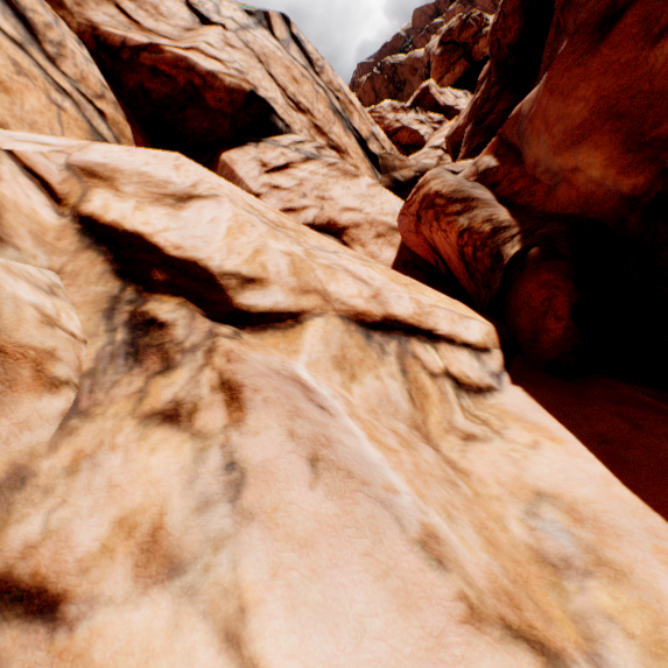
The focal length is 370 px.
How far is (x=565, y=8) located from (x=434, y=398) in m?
8.11

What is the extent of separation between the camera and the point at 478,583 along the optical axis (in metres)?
2.16

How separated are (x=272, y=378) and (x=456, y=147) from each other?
19.7m

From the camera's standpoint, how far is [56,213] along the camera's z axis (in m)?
5.53

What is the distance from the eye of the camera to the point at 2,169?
5.05 meters

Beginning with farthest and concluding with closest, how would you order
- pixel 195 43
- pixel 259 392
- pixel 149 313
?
1. pixel 195 43
2. pixel 149 313
3. pixel 259 392

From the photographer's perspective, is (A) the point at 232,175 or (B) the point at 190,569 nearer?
(B) the point at 190,569

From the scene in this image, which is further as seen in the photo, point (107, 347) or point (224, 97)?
point (224, 97)

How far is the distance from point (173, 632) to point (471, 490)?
244cm

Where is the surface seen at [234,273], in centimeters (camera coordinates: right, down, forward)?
(-139, -87, 526)

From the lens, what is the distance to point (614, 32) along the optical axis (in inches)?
191

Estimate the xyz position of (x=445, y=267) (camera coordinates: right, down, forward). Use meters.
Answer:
(2.85, -1.71, 9.33)

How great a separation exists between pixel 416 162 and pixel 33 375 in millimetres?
21529

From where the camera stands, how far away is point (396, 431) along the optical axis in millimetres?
3856

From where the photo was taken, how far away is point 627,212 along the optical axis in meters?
5.33

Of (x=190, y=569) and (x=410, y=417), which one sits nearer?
(x=190, y=569)

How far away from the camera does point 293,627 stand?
6.74 feet

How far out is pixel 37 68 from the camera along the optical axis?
9249mm

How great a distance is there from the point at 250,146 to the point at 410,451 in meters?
13.4

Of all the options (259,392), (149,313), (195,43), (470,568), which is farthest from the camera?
(195,43)

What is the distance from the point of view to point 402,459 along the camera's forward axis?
3.27 metres

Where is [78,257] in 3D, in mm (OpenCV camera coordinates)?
(-3474, -1063, 5150)

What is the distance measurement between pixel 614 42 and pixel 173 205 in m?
7.03
